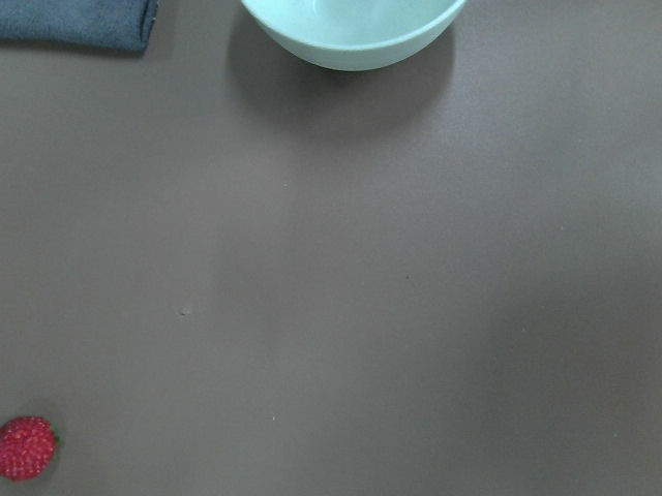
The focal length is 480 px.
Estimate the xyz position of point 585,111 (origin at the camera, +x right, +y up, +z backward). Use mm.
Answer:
(143, 77, -270)

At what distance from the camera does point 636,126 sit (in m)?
0.266

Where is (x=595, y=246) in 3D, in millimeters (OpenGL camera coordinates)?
(141, 0, -257)

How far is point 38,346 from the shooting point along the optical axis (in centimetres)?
27.4

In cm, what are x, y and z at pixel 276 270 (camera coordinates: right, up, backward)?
(-3.1, -1.3, -27.0)

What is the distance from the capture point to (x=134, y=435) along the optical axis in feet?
0.856

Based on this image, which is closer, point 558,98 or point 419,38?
point 419,38

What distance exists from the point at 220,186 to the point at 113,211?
0.218 ft

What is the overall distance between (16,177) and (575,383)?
34.3 centimetres

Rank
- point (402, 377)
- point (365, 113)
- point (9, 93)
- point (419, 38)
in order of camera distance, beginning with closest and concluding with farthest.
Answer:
point (419, 38)
point (402, 377)
point (365, 113)
point (9, 93)

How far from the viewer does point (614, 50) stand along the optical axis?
0.274 meters

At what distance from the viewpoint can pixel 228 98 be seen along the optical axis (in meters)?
0.290

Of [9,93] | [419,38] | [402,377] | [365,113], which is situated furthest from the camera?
[9,93]

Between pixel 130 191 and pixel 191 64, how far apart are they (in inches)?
3.44

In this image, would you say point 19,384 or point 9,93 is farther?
point 9,93

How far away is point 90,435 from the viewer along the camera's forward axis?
0.263 meters

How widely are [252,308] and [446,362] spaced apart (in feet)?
0.358

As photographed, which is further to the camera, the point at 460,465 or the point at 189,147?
the point at 189,147

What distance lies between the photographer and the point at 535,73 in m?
0.276

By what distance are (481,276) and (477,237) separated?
22 mm

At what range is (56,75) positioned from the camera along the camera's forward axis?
11.94 inches

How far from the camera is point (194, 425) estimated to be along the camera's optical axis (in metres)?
0.259

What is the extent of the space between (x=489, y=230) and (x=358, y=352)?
9.8 cm
